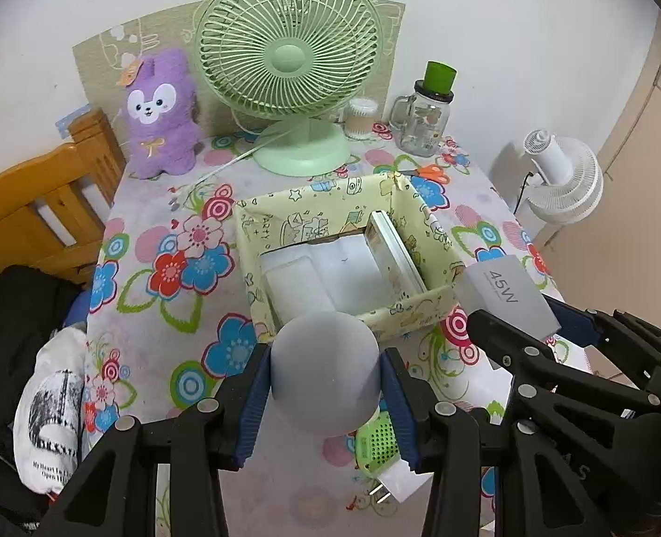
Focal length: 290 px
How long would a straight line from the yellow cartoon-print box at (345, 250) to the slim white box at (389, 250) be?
2.5in

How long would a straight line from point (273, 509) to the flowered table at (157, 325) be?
9.5in

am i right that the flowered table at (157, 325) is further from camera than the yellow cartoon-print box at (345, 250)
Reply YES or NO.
NO

